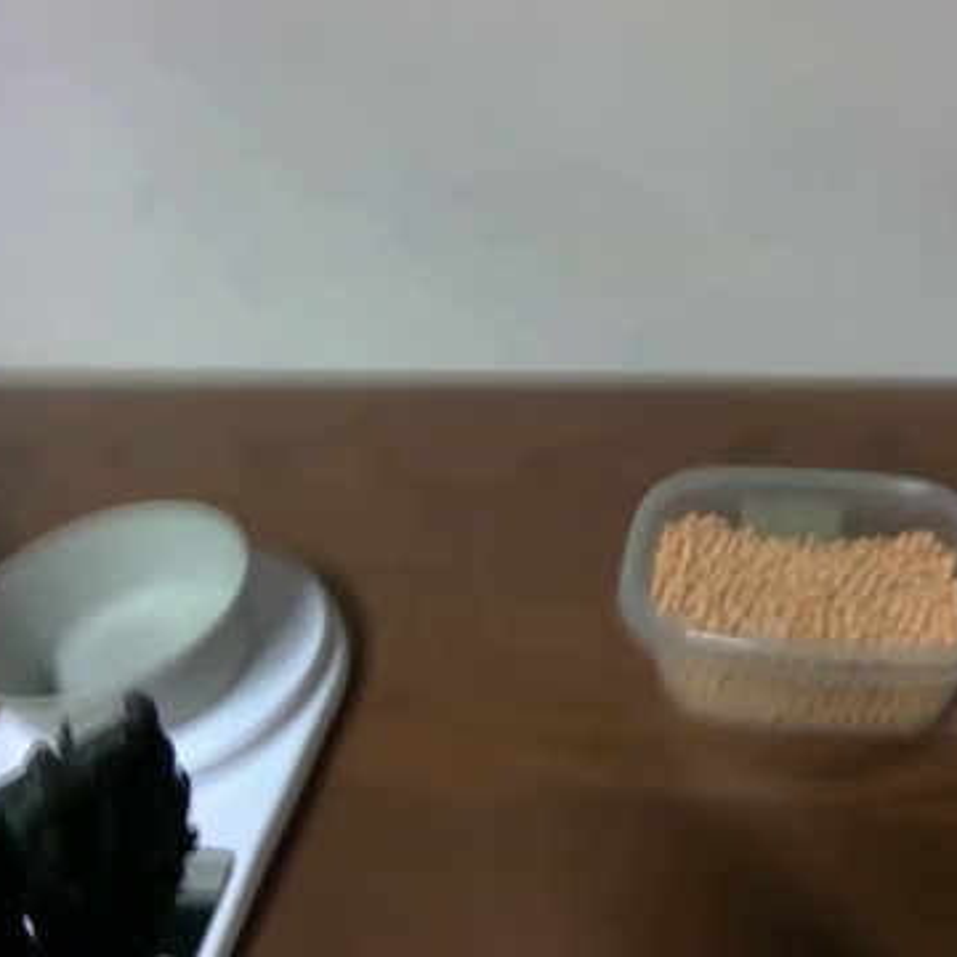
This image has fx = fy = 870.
Q: From the wrist camera, does the white scale at pixel (248, 745) show up left or right of the gripper? Reply in plain English.
A: Left, judging by the image.
Q: Please say if the bowl at pixel (745, 676) is on the left or right of the tool. Reply in plain English.
A: From what I can see, right.
Q: How far back from the lens is the bowl at pixel (745, 676), in cm? Reply in plain English.
A: It's about 35.6 cm away.
Q: Along the gripper's pointing direction, how far is the fingertip plane from the white scale at pixel (248, 745), in cm? Reply in plain English.
A: 20.9 cm forward.
